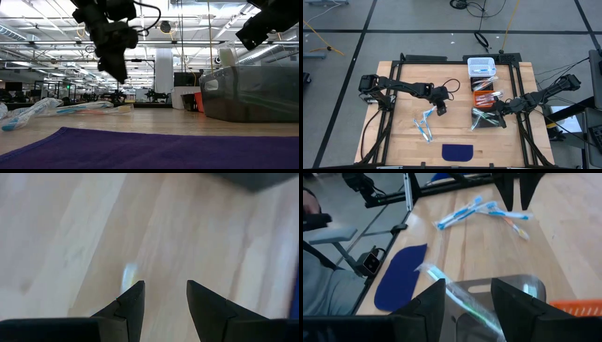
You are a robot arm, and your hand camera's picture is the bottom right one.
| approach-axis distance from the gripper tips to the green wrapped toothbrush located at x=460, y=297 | 0.08 meters |
